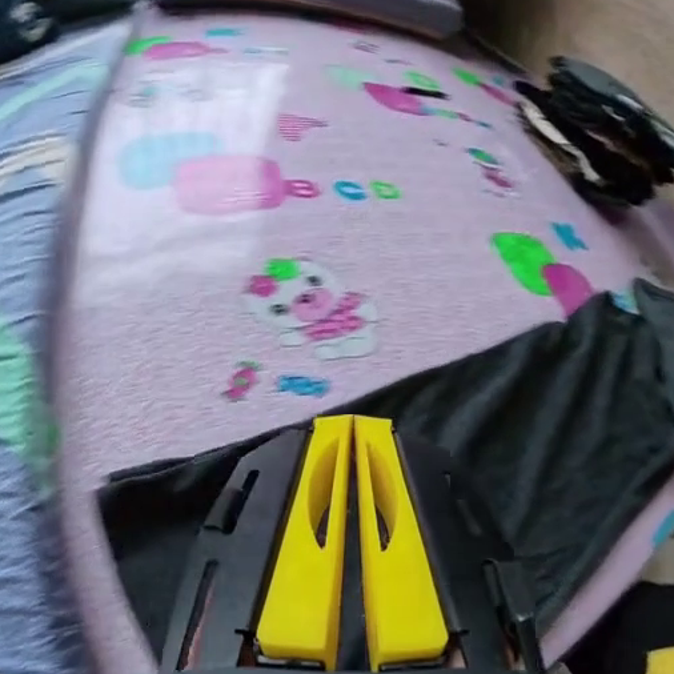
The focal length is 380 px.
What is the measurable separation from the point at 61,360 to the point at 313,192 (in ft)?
1.291

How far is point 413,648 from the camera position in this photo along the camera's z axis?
0.165ft

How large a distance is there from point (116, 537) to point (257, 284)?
30.5 centimetres

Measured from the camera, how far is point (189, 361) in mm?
377

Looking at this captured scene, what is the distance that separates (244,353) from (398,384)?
16.8 centimetres

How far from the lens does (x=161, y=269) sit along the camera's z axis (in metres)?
0.425

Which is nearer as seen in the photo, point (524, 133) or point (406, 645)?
point (406, 645)

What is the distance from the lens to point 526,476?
38.2 cm

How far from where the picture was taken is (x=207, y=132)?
575 millimetres

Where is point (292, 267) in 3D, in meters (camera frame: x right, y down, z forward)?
(-0.055, -0.087, 0.465)

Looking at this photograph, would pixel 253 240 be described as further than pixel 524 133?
No

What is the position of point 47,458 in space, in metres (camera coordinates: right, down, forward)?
(-0.252, 0.087, 0.258)

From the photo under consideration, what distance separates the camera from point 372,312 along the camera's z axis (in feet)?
1.500

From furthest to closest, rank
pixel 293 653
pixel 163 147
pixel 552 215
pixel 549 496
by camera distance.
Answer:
1. pixel 552 215
2. pixel 163 147
3. pixel 549 496
4. pixel 293 653

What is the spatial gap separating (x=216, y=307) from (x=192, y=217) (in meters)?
0.148

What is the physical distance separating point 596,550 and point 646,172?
0.895 metres

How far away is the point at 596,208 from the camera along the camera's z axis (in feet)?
2.715

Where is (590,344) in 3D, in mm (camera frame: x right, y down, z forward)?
(381, -6, 494)

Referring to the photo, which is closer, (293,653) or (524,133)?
(293,653)

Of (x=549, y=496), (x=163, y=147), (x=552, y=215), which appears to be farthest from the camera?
(x=552, y=215)

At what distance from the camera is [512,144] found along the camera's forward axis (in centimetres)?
84.0

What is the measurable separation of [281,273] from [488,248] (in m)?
0.339

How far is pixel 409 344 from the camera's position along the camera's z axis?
17.59 inches
